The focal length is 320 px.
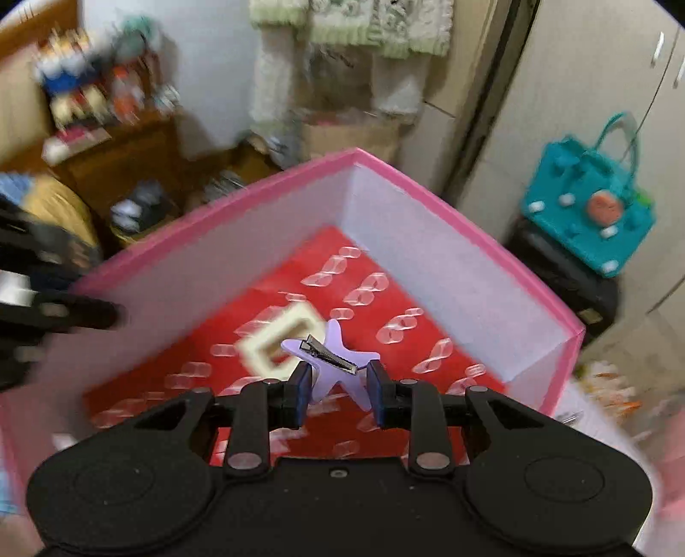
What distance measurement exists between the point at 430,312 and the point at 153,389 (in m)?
0.223

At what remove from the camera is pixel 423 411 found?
0.079 m

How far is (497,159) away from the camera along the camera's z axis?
0.800 m

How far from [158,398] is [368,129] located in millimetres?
992

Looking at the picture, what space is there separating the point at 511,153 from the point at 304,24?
0.663 m

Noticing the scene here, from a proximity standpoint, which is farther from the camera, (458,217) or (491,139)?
(491,139)

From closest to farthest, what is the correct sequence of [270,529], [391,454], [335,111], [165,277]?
1. [270,529]
2. [165,277]
3. [391,454]
4. [335,111]

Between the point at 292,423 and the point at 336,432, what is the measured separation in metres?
0.112

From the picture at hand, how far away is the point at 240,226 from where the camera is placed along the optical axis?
189 millimetres

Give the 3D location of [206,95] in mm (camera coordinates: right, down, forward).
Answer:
(-577, -869, 1092)

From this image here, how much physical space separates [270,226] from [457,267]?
134 millimetres

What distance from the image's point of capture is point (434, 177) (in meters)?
1.133

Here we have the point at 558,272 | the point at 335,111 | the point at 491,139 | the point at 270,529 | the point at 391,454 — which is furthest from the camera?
the point at 335,111

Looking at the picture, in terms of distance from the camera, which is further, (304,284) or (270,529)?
(304,284)

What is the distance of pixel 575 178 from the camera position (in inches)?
20.31

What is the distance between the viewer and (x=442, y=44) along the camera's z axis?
67.6 centimetres

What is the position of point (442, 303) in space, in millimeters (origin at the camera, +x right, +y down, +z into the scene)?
(81, 5, 241)

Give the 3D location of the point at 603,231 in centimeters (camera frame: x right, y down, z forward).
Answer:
(59.2, -14.6, 52.2)

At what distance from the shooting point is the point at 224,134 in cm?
131.9

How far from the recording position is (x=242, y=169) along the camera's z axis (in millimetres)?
1464

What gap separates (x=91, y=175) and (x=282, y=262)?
93.9 centimetres

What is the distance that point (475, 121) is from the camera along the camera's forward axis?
0.601 metres

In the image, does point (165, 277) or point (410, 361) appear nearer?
point (165, 277)
